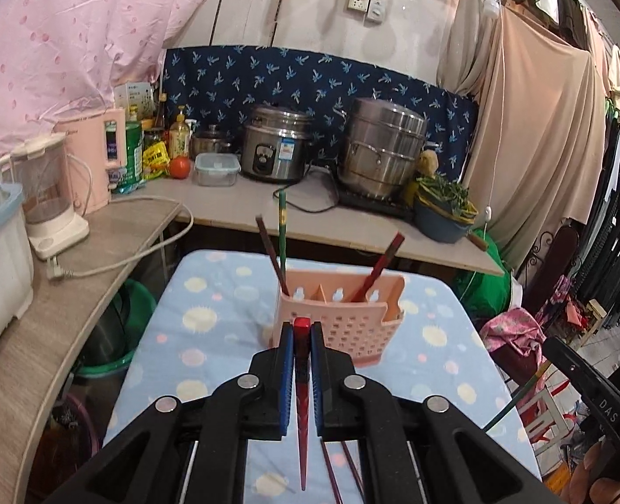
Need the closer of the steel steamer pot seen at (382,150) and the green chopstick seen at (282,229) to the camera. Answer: Should be the green chopstick.
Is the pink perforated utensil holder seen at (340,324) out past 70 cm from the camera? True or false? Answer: false
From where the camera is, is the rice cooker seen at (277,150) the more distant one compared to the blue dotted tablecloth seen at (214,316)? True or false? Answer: true
